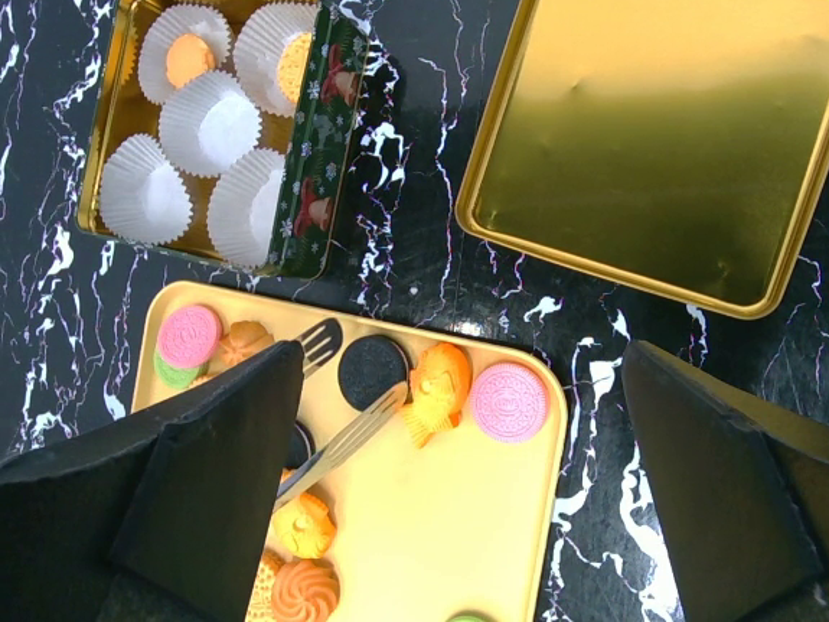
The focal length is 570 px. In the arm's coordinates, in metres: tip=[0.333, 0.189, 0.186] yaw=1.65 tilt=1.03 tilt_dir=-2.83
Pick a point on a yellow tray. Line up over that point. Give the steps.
Yellow tray: pixel (443, 521)
Where the gripper would land: (579, 350)
Error right in the picture ≈ -0.081 m
Error up in the picture ≈ -0.098 m
Picture right, in the arm's axes = (cos(yaw), sin(yaw)) = (cos(1.65), sin(1.65)) = (-0.079, 0.997)
Picture up, in the arm's axes = (-sin(yaw), cos(yaw)) = (-0.997, -0.079)
Move = error right × picture right + error up × picture up = -0.081 × (-0.079, 0.997) + (-0.098) × (-0.997, -0.079) = (0.104, -0.073) m
Goal = tip + move = (0.333, 0.189) + (0.104, -0.073) = (0.437, 0.116) m
Length of the move = √(0.104² + (-0.073)²) = 0.127 m
Already lined up (within 0.02 m)? 0.127 ≥ 0.02, so no
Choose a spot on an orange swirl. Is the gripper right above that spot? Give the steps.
Orange swirl: pixel (306, 592)
Where the gripper would land: (579, 350)
Error right in the picture ≈ -0.164 m
Error up in the picture ≈ -0.143 m
Picture right, in the arm's axes = (cos(yaw), sin(yaw)) = (cos(1.65), sin(1.65)) = (-0.079, 0.997)
Picture up, in the arm's axes = (-sin(yaw), cos(yaw)) = (-0.997, -0.079)
Move = error right × picture right + error up × picture up = -0.164 × (-0.079, 0.997) + (-0.143) × (-0.997, -0.079) = (0.156, -0.152) m
Goal = tip + move = (0.333, 0.189) + (0.156, -0.152) = (0.489, 0.037) m
Length of the move = √(0.156² + (-0.152)²) = 0.218 m
Lined up (within 0.02 m)? 0.218 ≥ 0.02, so no
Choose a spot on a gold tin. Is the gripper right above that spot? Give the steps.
Gold tin: pixel (665, 116)
Where the gripper would land: (579, 350)
Error right in the picture ≈ 0.051 m
Error up in the picture ≈ 0.123 m
Picture right, in the arm's axes = (cos(yaw), sin(yaw)) = (cos(1.65), sin(1.65)) = (-0.079, 0.997)
Picture up, in the arm's axes = (-sin(yaw), cos(yaw)) = (-0.997, -0.079)
Move = error right × picture right + error up × picture up = 0.051 × (-0.079, 0.997) + 0.123 × (-0.997, -0.079) = (-0.127, 0.041) m
Goal = tip + move = (0.333, 0.189) + (-0.127, 0.041) = (0.206, 0.230) m
Length of the move = √((-0.127)² + 0.041²) = 0.133 m
Lined up (within 0.02 m)? 0.133 ≥ 0.02, so no
